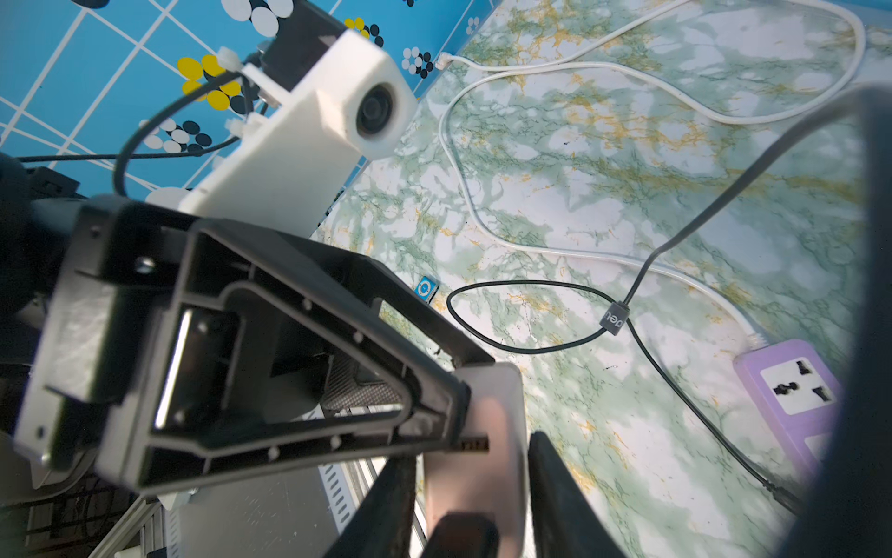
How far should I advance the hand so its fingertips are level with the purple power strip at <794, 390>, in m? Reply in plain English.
Depth-wise, along the approach, the purple power strip at <794, 390> lies in front of the fingers by 0.121 m.
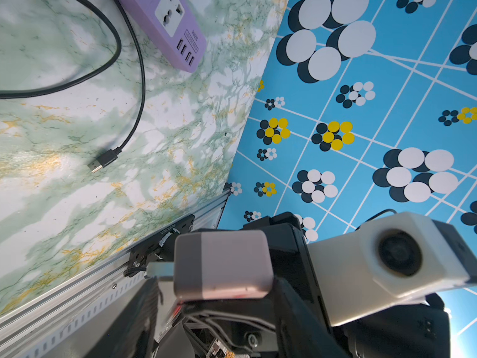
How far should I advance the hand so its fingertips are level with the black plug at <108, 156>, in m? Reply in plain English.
Depth-wise, along the approach, the black plug at <108, 156> lies in front of the fingers by 0.179 m.
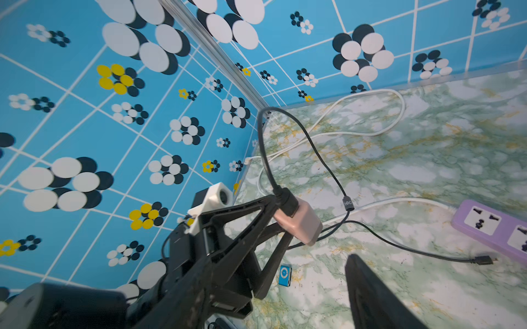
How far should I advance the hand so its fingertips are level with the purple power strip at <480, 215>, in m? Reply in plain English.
Depth-wise, along the approach, the purple power strip at <480, 215> lies in front of the fingers by 0.173 m.
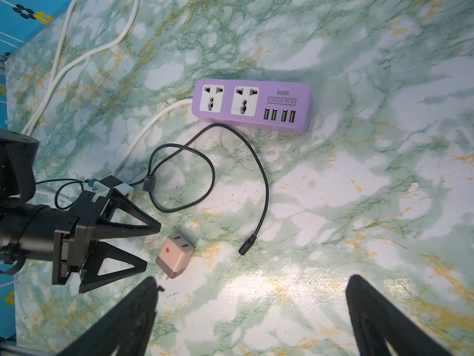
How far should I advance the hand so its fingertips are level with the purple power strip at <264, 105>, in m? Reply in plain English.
Depth-wise, along the approach, the purple power strip at <264, 105> lies in front of the fingers by 0.179 m.
